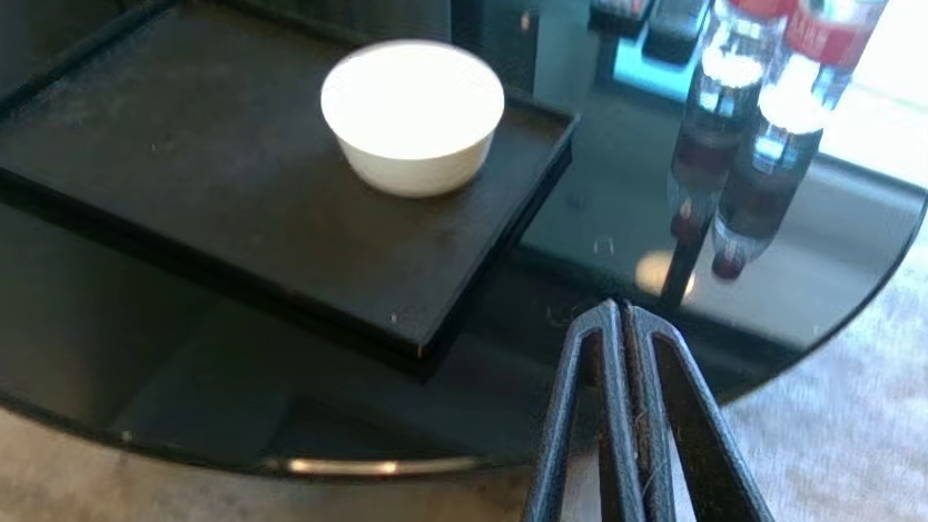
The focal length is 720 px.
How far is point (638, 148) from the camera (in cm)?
54.5
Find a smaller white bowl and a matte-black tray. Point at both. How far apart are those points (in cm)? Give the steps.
Smaller white bowl: at (412, 92), depth ≈ 50.6 cm
Matte-black tray: at (159, 143), depth ≈ 47.8 cm
Gap in the image plane ≈ 16.9 cm
Depth gap = 50.6 - 47.8 = 2.8 cm
Distance = √(gap in the image plane² + depth gap²) = √(16.9² + 2.8²) = 17.1 cm
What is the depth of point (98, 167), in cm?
46.0
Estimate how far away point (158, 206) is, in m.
0.44
